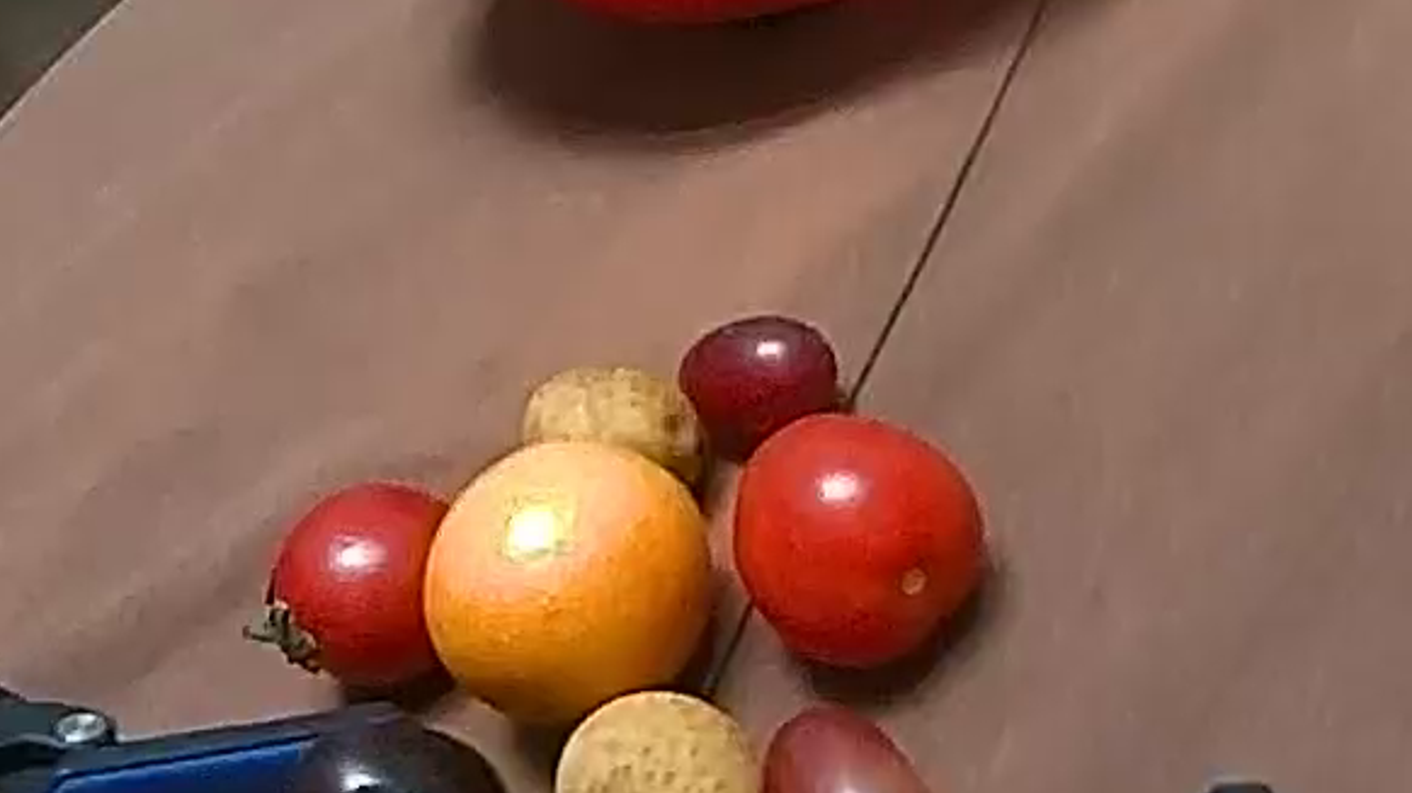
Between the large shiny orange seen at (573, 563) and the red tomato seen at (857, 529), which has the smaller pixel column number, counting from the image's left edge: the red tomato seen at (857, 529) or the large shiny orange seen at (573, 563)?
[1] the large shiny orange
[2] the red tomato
1
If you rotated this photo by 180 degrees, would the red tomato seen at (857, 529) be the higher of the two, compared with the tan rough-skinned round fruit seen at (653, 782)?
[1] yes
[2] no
2
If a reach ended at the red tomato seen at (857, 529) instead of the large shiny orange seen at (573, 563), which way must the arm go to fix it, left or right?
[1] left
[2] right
1
